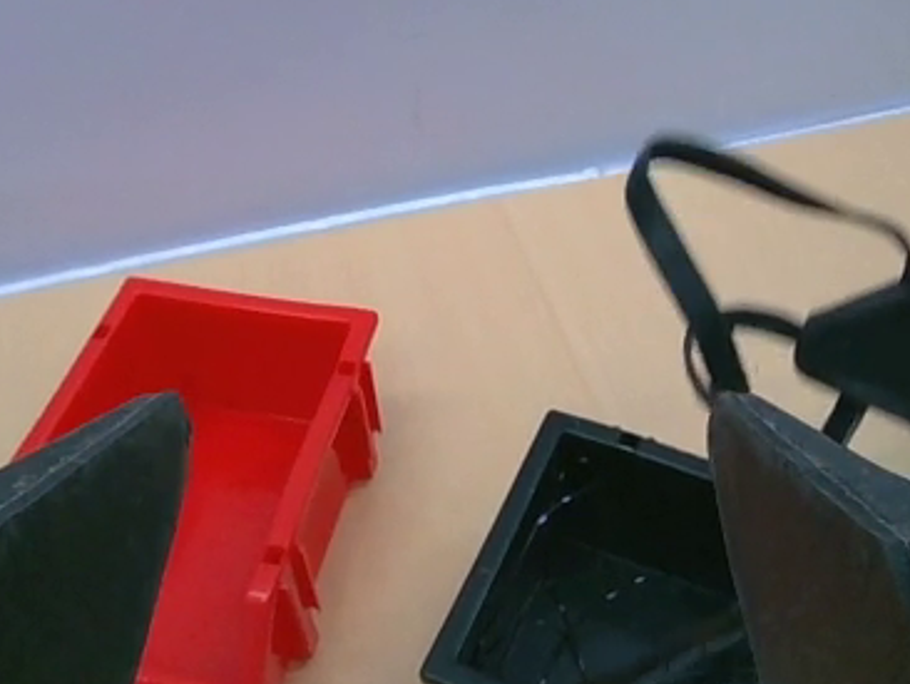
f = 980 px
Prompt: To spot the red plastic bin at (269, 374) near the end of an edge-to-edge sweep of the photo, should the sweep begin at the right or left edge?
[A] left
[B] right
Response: B

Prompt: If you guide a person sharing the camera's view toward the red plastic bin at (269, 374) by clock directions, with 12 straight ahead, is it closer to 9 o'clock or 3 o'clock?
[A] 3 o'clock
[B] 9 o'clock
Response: B

